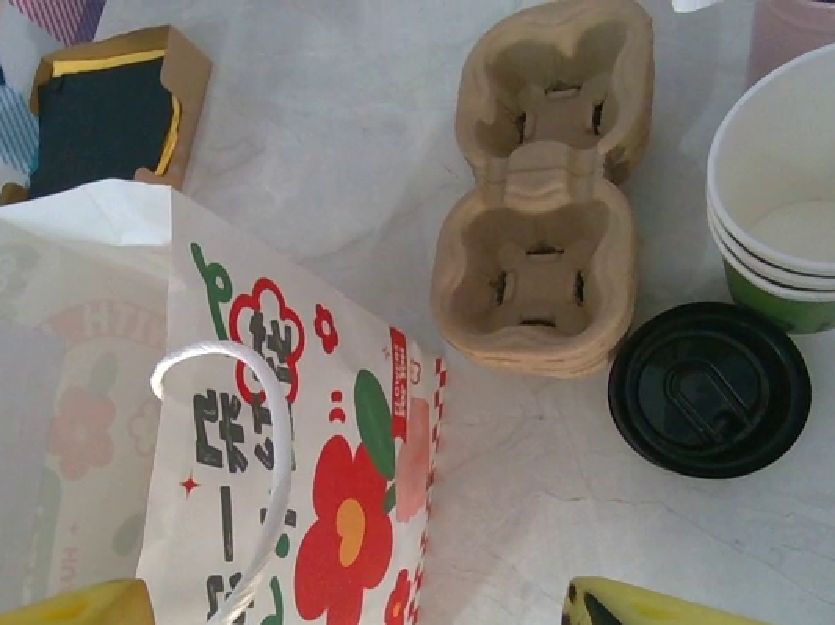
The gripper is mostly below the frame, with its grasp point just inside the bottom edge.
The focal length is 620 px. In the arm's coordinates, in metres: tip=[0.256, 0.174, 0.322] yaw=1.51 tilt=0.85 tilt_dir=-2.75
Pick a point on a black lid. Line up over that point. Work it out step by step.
Black lid: pixel (710, 382)
Spot straight below the gripper: (597, 568)
Offset right in the picture ≈ 0.071 m
Offset up in the picture ≈ 0.095 m
Picture right, in the arm's axes = (cos(yaw), sin(yaw)) = (cos(1.51), sin(1.51)) = (0.061, 0.998)
Picture up, in the arm's axes = (-sin(yaw), cos(yaw)) = (-0.998, 0.061)
Move = offset right × picture right + offset up × picture up = 0.071 × (0.061, 0.998) + 0.095 × (-0.998, 0.061) = (-0.090, 0.077) m
New position = tip + move = (0.256, 0.174) + (-0.090, 0.077) = (0.166, 0.251) m
Length of the move = √((-0.090)² + 0.077²) = 0.118 m
Lined up before the move (within 0.02 m)? 0.118 ≥ 0.02, so no
